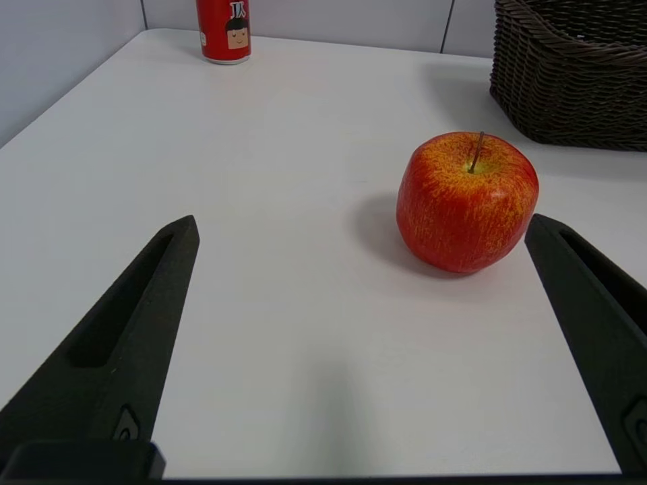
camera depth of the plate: Can't see any plate.
the spot at pixel column 183, row 325 depth (from camera): 221 millimetres.
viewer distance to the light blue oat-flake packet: Light blue oat-flake packet not visible.
apple (x, y): column 466, row 202
